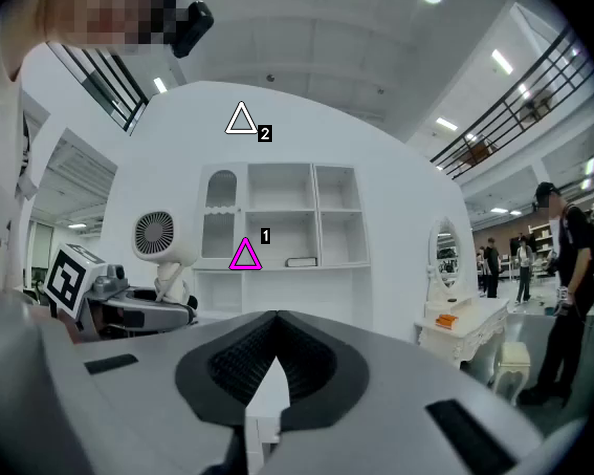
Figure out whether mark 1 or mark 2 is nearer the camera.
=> mark 1
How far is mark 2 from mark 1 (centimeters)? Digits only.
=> 134.8
